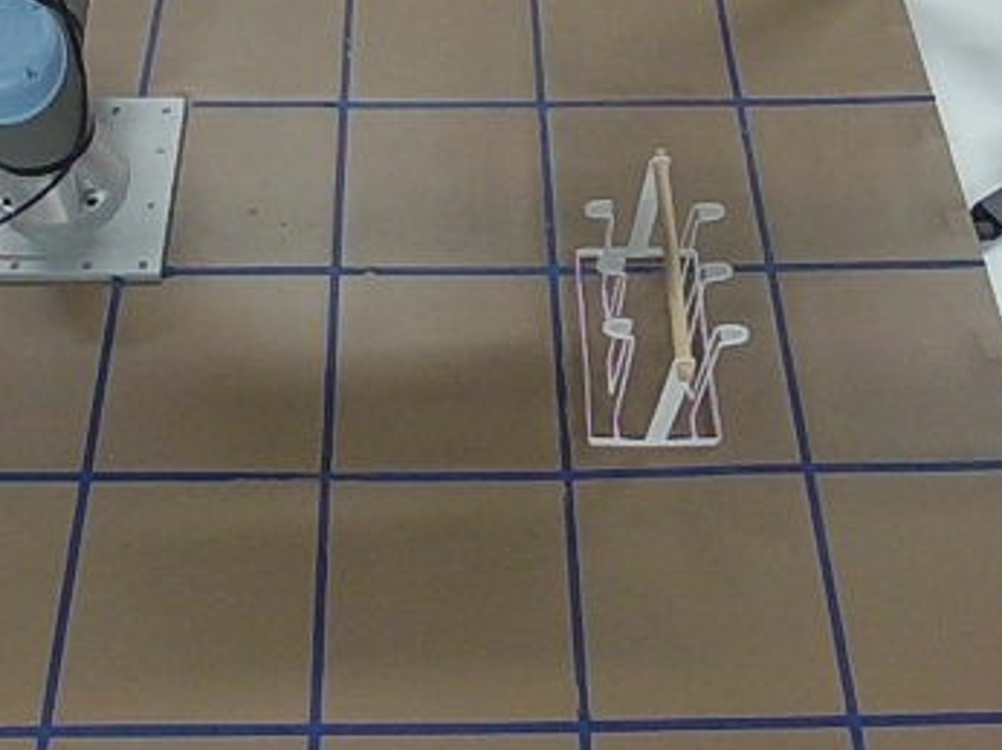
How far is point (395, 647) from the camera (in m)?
0.983
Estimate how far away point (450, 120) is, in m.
1.291
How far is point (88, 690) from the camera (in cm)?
96.5
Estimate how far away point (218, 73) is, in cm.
132.6
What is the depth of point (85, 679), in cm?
97.3
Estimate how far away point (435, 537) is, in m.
1.034
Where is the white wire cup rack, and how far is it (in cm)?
(667, 331), 93.7 cm
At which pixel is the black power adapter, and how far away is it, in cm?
(994, 215), 128.7 cm
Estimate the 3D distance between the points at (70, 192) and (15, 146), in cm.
9.6
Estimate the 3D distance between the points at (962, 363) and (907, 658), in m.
0.325
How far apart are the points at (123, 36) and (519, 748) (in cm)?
97.1
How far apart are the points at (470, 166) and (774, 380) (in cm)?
42.2
